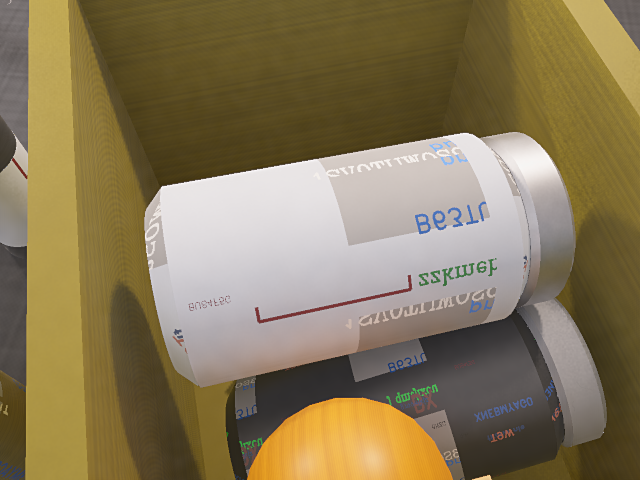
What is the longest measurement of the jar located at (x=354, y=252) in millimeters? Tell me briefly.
around 126 mm
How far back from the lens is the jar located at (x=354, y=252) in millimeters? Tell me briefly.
About 169 mm.
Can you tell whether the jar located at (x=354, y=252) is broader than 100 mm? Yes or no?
no
